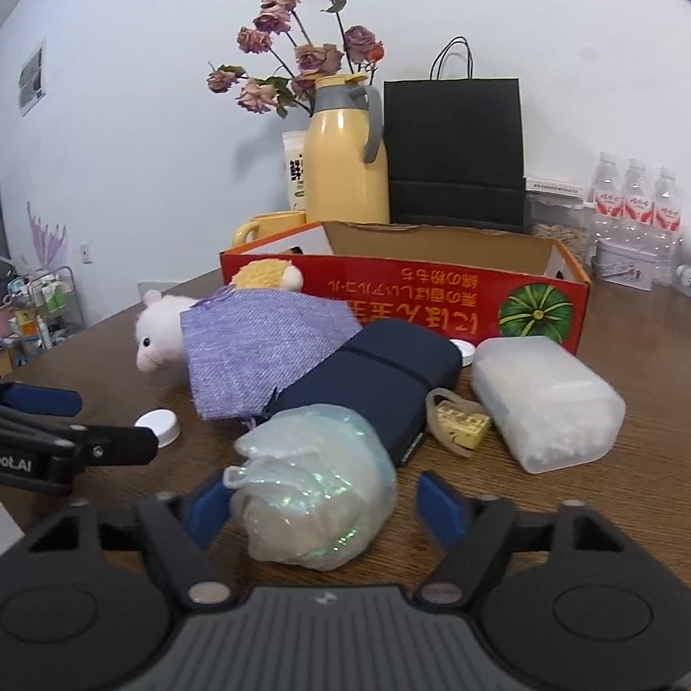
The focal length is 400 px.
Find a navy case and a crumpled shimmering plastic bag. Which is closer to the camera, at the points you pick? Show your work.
Navy case: pixel (375, 372), depth: about 21.6 cm
Crumpled shimmering plastic bag: pixel (316, 489), depth: about 11.9 cm
Depths: 11.9 < 21.6
Answer: crumpled shimmering plastic bag
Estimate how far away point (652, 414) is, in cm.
21.0
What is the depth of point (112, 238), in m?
1.263
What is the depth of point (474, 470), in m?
0.190
